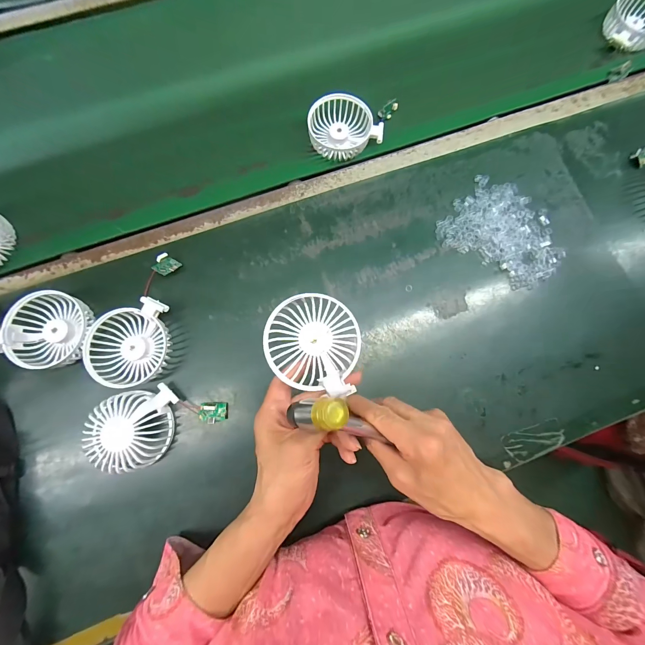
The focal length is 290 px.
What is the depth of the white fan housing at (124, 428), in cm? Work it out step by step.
Edge pixels: (82, 431), (175, 431)
True size ≈ 10.5 cm
Size in the image = 175 - 82 = 93 px
Depth = focal length * true size / size in the image = 290 * 10.5 / 93 = 32.7 cm
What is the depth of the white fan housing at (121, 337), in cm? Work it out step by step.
Edge pixels: (143, 296), (143, 383)
True size ≈ 10.4 cm
Size in the image = 383 - 296 = 87 px
Depth = focal length * true size / size in the image = 290 * 10.4 / 87 = 34.7 cm
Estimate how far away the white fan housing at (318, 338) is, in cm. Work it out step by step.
Edge pixels: (312, 292), (312, 391)
True size ≈ 9.5 cm
Size in the image = 391 - 292 = 99 px
Depth = focal length * true size / size in the image = 290 * 9.5 / 99 = 27.8 cm
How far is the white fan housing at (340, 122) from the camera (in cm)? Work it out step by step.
Edge pixels: (307, 125), (383, 125)
True size ≈ 10.9 cm
Size in the image = 383 - 307 = 76 px
Depth = focal length * true size / size in the image = 290 * 10.9 / 76 = 41.6 cm
